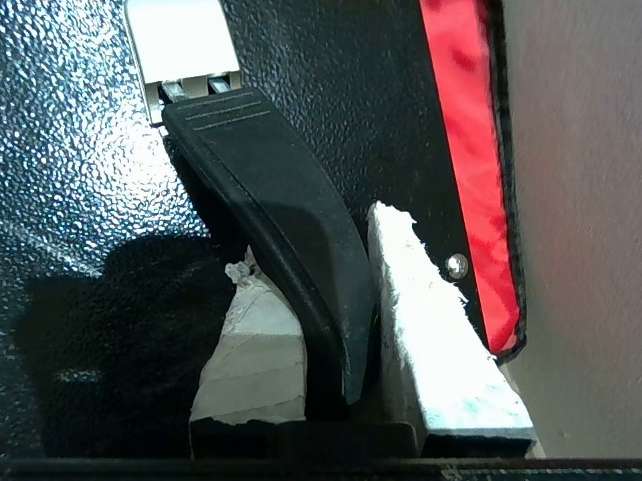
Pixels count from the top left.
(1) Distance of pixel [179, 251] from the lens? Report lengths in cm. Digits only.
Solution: 13
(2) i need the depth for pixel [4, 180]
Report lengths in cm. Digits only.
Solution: 11
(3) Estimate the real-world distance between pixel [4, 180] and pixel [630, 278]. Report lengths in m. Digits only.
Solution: 0.35
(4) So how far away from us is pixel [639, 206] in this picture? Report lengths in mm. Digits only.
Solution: 274
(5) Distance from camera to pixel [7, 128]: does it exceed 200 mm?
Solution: no
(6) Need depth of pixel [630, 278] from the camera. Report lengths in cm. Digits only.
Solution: 30
